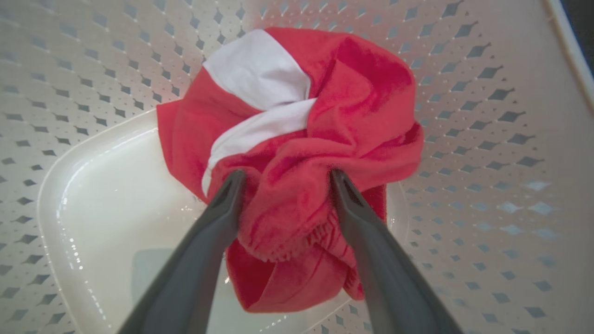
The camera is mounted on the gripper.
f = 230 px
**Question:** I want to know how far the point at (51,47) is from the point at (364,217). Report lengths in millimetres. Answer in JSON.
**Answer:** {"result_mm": 137}

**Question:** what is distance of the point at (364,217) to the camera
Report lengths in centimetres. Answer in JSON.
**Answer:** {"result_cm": 7.6}

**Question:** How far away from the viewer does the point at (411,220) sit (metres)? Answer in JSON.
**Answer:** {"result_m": 0.181}

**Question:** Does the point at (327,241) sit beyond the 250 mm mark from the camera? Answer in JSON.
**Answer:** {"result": false}

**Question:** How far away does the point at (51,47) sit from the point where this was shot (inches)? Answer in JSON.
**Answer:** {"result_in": 3.3}

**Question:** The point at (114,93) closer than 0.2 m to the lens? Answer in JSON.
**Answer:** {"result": true}

